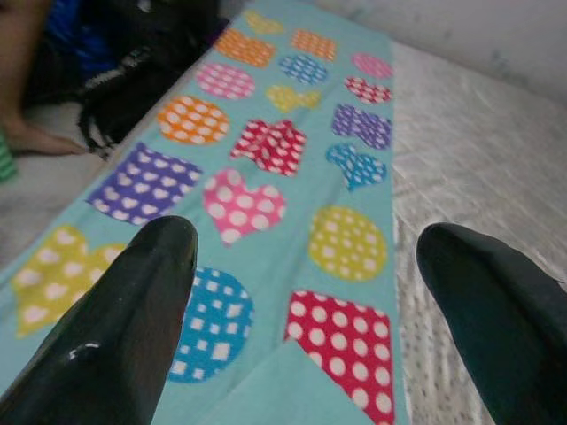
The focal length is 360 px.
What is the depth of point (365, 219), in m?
0.40
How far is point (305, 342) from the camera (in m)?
0.29
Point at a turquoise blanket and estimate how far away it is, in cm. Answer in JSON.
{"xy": [268, 150], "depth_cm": 43.3}
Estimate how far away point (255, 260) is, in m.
0.33
